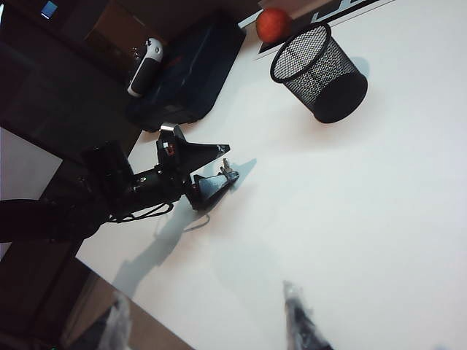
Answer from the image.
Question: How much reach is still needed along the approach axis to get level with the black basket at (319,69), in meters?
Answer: 0.344 m

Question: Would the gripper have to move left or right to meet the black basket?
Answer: Right

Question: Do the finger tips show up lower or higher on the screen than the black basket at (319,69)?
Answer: Lower

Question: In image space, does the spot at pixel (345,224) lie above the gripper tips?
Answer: Yes

